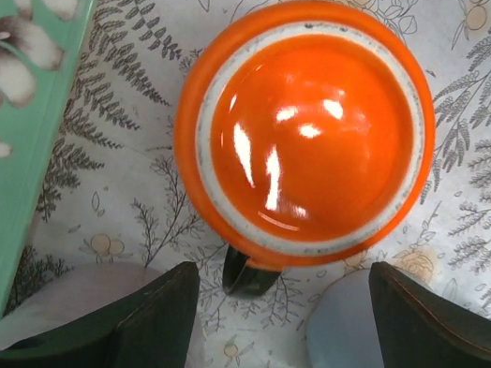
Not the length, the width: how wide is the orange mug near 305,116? Somewhere near 7.9cm.
